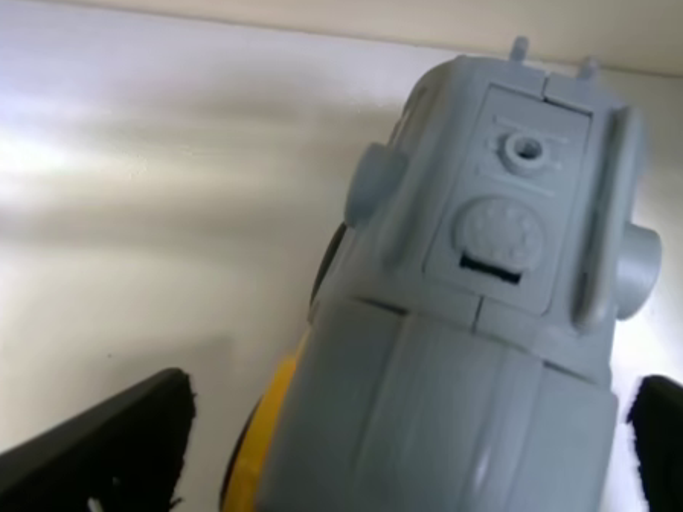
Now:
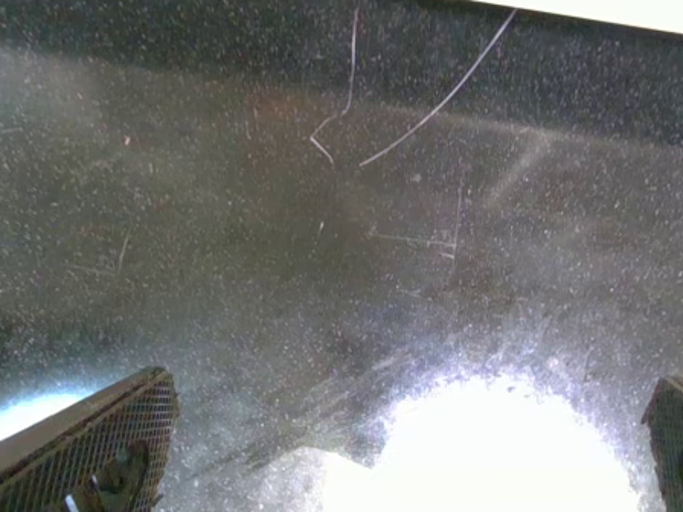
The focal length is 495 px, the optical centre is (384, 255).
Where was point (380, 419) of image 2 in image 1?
out of view
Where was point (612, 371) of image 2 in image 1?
out of view
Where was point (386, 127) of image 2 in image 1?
out of view
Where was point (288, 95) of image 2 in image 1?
out of view
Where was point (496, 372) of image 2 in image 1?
out of view
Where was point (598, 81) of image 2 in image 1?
out of view
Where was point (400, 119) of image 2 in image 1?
out of view
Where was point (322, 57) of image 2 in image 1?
out of view
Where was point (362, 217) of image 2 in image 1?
out of view
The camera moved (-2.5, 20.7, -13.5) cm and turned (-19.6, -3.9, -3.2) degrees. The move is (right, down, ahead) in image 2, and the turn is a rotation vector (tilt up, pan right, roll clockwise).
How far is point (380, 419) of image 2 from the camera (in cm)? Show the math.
Match in image 1: out of view, so can't triangulate
Depth by eye ≈ 30.7 cm
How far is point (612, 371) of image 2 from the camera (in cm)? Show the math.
Match in image 1: out of view, so can't triangulate
Depth by eye ≈ 31.4 cm
